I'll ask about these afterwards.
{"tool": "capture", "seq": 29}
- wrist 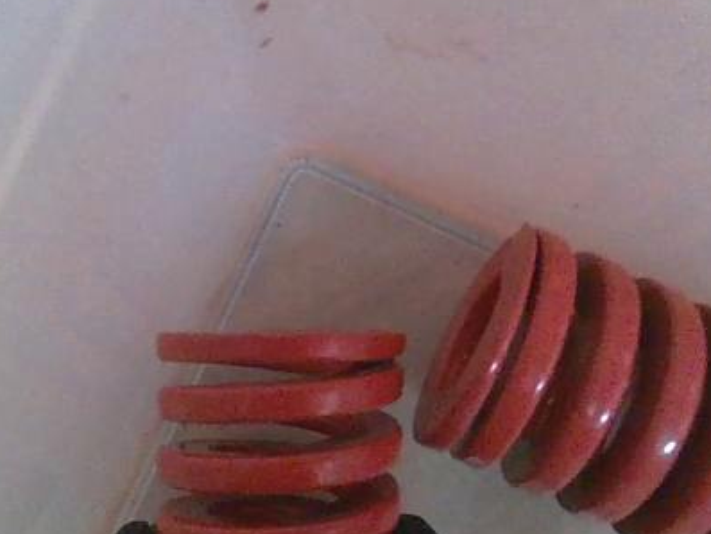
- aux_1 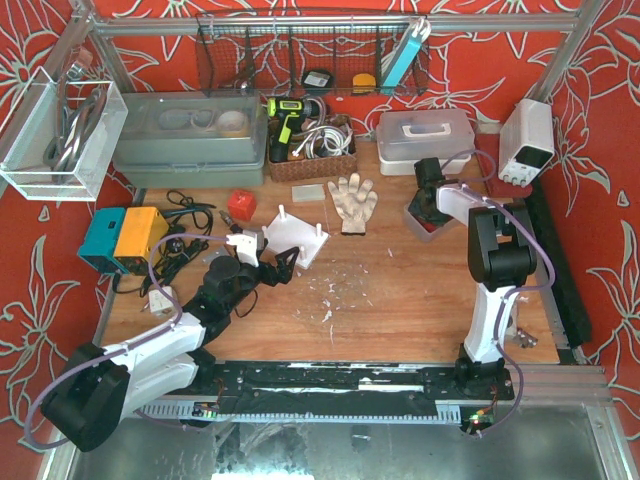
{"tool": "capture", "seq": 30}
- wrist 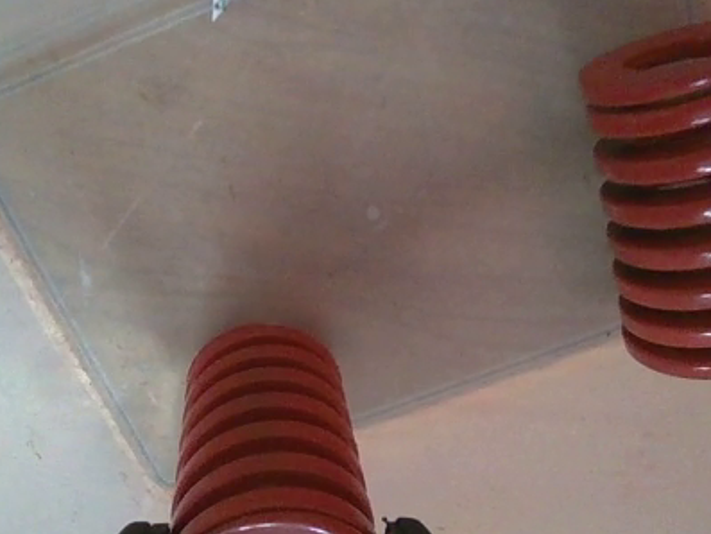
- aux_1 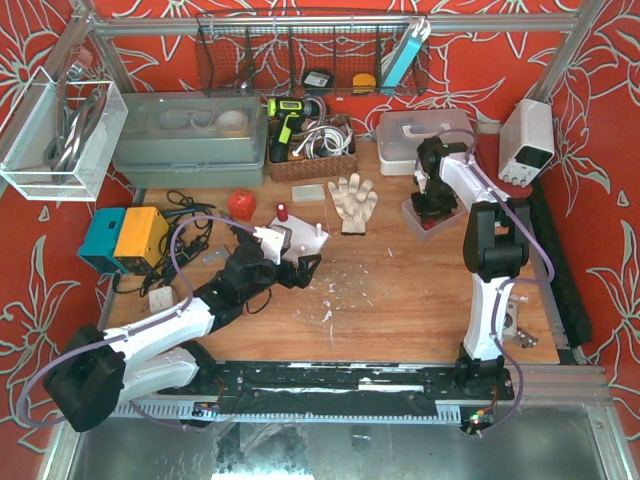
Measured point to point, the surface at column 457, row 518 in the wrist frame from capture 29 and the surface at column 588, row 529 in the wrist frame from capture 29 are 0.02 meters apart.
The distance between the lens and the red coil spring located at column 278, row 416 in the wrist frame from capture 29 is 0.08 meters.
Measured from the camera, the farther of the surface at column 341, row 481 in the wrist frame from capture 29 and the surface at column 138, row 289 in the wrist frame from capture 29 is the surface at column 138, row 289 in the wrist frame from capture 29.
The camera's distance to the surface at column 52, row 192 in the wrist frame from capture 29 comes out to 0.10 meters.
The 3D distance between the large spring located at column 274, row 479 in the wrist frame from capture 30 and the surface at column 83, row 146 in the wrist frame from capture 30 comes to 0.07 meters.
